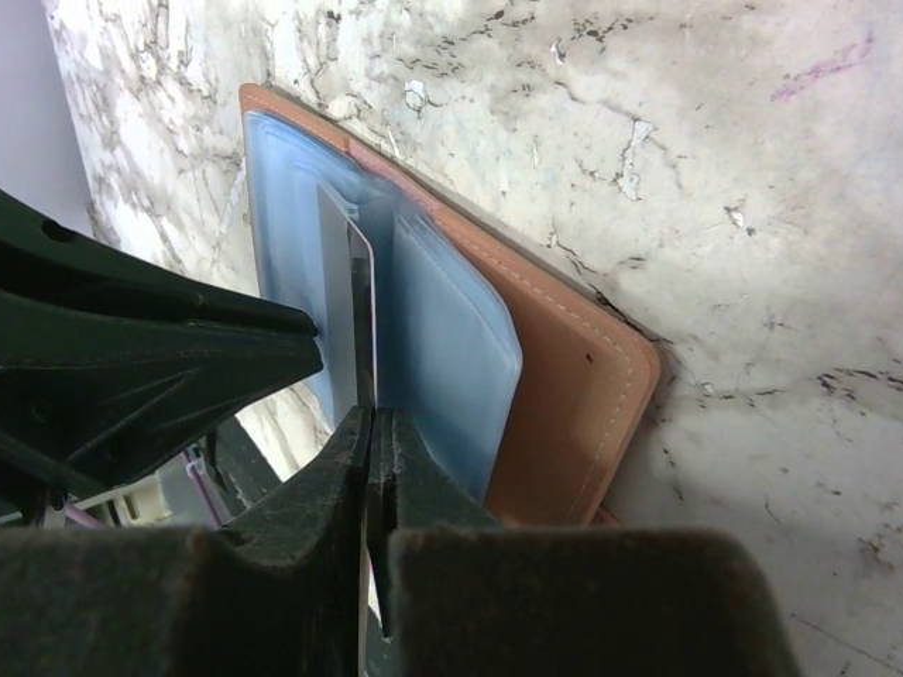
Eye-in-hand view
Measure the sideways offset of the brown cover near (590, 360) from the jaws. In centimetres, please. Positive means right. 3.9
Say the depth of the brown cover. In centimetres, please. 10.9
